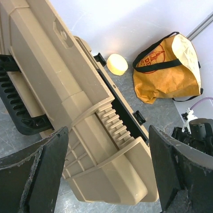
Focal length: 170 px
Follow the gripper's pointing line: does it get within 3 centimeters of the lid at (77,89)? -> No.
How far forward along the tool axis does the lid at (77,89) sit relative to the gripper's fingertips? Tell me briefly. -> Still 7.1 centimeters.
